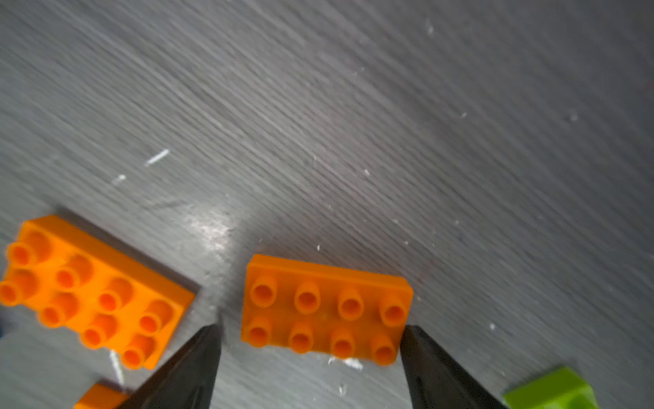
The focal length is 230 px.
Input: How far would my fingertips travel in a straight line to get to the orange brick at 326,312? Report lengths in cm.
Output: 2.0 cm
